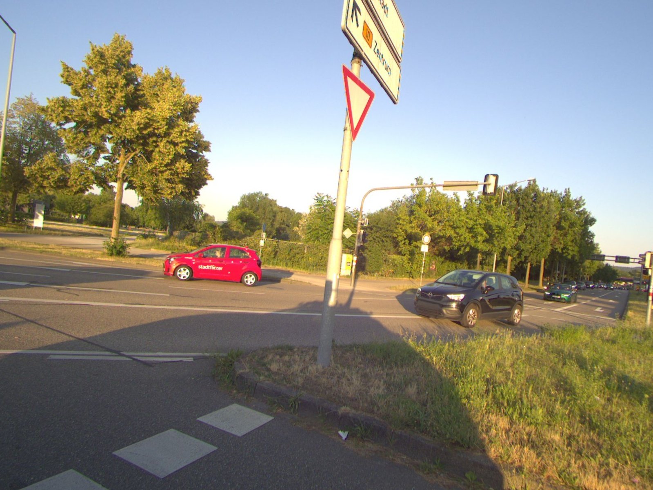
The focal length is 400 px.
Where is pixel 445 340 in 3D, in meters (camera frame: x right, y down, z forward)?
(2.54, 1.96, 8.40)

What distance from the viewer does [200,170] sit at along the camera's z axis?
22.7 metres

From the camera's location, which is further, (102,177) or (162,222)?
(162,222)

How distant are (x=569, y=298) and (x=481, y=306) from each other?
23.3 meters

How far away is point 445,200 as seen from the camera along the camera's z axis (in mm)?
32334

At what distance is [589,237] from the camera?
52.8m

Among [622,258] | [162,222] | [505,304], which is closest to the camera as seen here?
[505,304]

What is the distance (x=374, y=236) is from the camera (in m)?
32.5

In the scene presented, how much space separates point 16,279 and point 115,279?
2.76m

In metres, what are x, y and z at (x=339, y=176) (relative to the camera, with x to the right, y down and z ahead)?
(0.16, -0.78, 4.79)

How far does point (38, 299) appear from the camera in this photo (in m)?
8.12

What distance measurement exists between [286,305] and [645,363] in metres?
8.43

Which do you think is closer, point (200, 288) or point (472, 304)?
point (472, 304)

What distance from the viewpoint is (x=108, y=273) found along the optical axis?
1460 centimetres

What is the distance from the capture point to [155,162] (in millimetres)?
18761

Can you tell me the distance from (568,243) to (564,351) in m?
54.2

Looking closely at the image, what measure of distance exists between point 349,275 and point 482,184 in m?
11.6

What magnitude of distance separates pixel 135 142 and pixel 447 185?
48.2 feet

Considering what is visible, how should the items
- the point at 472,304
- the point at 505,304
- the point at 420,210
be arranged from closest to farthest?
the point at 472,304
the point at 505,304
the point at 420,210

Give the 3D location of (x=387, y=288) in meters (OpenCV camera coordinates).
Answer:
(3.66, 2.52, 23.99)

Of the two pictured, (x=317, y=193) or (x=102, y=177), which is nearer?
(x=102, y=177)

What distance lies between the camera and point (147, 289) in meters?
11.5

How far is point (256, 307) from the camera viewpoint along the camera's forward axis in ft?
34.9
